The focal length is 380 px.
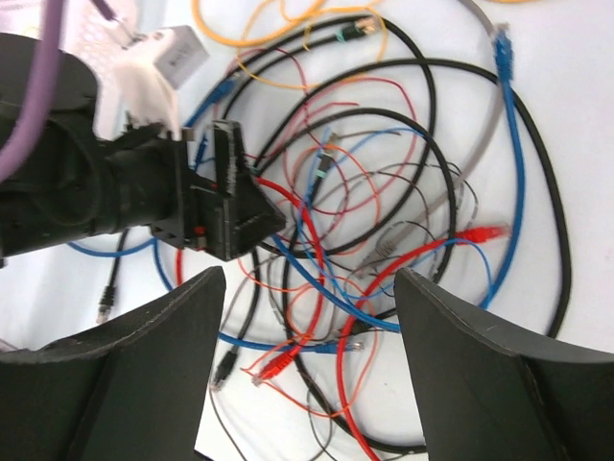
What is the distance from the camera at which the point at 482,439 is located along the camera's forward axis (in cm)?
7.5

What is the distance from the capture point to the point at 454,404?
88mm

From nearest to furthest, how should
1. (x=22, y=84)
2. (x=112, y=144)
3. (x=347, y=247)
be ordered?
(x=22, y=84)
(x=112, y=144)
(x=347, y=247)

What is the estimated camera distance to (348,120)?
36.4cm

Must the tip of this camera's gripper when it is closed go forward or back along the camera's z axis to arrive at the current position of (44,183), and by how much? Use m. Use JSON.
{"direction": "forward", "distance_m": 0.043}

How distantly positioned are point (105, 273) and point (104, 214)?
10.07 inches

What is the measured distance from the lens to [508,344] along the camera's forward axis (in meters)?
0.074

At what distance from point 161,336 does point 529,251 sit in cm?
29.7

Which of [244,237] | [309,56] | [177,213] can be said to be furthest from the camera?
[309,56]

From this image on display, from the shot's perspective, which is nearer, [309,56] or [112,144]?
[112,144]

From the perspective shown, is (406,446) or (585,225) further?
(406,446)

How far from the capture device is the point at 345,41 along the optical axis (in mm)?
376

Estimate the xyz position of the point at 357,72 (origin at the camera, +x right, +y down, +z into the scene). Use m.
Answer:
(0.045, -0.155, 0.362)

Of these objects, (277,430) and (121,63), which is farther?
(277,430)

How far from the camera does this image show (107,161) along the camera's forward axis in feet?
0.768

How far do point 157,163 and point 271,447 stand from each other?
10.92 inches

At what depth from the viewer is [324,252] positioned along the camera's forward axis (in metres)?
0.352

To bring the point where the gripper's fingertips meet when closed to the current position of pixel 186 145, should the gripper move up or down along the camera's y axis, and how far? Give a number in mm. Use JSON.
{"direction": "up", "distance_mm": 78}

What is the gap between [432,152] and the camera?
1.088ft

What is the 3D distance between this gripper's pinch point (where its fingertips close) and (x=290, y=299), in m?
0.219

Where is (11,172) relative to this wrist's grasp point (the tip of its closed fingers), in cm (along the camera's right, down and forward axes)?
(-14.2, -4.6, 2.7)

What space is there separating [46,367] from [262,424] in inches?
13.76

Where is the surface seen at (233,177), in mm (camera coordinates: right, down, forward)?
(-54, -39, 261)

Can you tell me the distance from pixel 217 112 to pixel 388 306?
0.913 feet

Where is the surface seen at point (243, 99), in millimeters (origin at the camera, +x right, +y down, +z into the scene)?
(-75, -146, 410)

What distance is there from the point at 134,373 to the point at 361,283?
0.914 ft

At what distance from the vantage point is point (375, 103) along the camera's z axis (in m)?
0.358
